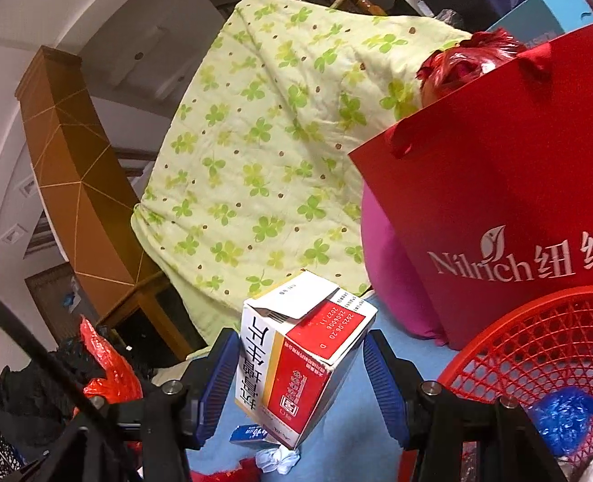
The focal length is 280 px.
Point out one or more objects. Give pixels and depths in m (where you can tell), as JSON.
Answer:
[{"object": "red paper shopping bag", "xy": [520, 176], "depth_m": 0.134}, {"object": "white wad", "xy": [278, 456], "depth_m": 0.317}, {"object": "small blue pack", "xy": [249, 434], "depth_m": 0.379}, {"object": "basket", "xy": [543, 348]}]

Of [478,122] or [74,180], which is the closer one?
[478,122]

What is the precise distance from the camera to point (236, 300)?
99.8 centimetres

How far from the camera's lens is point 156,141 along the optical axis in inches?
133.90

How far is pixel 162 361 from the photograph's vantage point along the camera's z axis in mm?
1093

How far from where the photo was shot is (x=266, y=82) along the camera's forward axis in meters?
1.013

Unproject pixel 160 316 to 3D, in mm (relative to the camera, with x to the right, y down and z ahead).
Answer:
(-595, 321, 1070)

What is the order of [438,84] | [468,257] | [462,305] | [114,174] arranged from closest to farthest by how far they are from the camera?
[468,257], [462,305], [438,84], [114,174]

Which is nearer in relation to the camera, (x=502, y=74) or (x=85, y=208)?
(x=502, y=74)

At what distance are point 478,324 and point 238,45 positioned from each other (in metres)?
1.335

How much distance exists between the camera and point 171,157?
3.802ft

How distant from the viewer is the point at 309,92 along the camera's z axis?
742 mm

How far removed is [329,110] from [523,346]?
0.710 metres

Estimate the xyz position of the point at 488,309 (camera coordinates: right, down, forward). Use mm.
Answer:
(196, 66, 227)

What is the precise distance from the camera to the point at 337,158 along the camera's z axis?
0.805 meters

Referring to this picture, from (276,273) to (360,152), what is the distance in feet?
2.668

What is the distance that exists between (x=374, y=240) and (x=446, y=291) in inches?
9.27

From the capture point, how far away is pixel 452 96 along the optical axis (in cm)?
13.8
